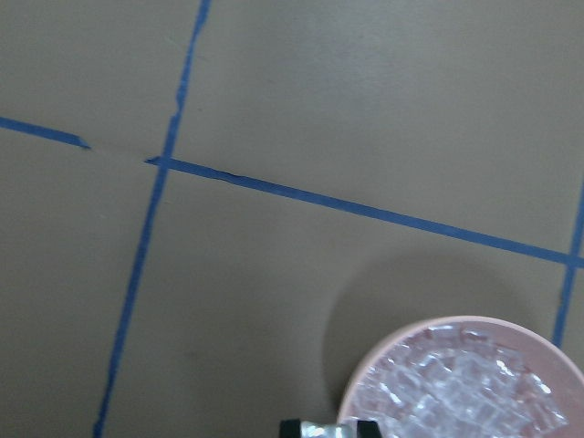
What's the depth of the surface at <318, 140> in this frame?
a. 41.3 centimeters
b. 10.8 centimeters
c. 21.1 centimeters
a
Distance of the surface at <498, 242> from the lens?
a. 28.3 centimeters
b. 40.9 centimeters
c. 19.6 centimeters
d. 13.6 centimeters
b
distance from camera to the surface at <143, 417>?
a. 8.4 centimeters
b. 40.0 centimeters
c. 18.3 centimeters
d. 3.8 centimeters
b
Any idea how far the surface at <498, 242> is from the surface at <318, 140>?
a. 7.5 centimeters
b. 20.1 centimeters
c. 12.3 centimeters
d. 33.0 centimeters
b
